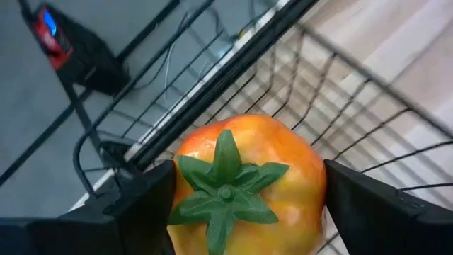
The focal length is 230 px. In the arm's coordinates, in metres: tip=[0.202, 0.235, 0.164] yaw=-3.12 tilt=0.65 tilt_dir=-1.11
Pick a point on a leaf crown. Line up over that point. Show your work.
Leaf crown: pixel (225, 185)
Spot straight below the gripper: (249, 169)
Error right in the image ≈ -0.004 m
Error up in the image ≈ -0.008 m
Image right, in the arm's axes = (cos(yaw), sin(yaw)) = (cos(-3.12), sin(-3.12)) = (-1.000, -0.022)
Image up, in the arm's axes = (-sin(yaw), cos(yaw)) = (0.022, -1.000)
Move = error right * image right + error up * image up = -0.004 * (-1.000, -0.022) + (-0.008) * (0.022, -1.000) = (0.004, 0.008) m
New position = tip + move = (0.202, 0.235) + (0.004, 0.008) = (0.206, 0.243) m
Distance to move = sqrt(0.004^2 + 0.008^2) = 0.009 m
Lined up before the move (within 0.02 m)? 0.009 < 0.02, so yes
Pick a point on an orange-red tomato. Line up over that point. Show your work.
Orange-red tomato: pixel (243, 188)
Spot straight below the gripper: (249, 169)
Error right in the image ≈ 0.003 m
Error up in the image ≈ -0.009 m
Image right, in the arm's axes = (cos(yaw), sin(yaw)) = (cos(-3.12), sin(-3.12)) = (-1.000, -0.022)
Image up, in the arm's axes = (-sin(yaw), cos(yaw)) = (0.022, -1.000)
Move = error right * image right + error up * image up = 0.003 * (-1.000, -0.022) + (-0.009) * (0.022, -1.000) = (-0.003, 0.009) m
New position = tip + move = (0.202, 0.235) + (-0.003, 0.009) = (0.199, 0.244) m
Distance to move = sqrt((-0.003)^2 + 0.009^2) = 0.009 m
Lined up before the move (within 0.02 m)? 0.009 < 0.02, so yes
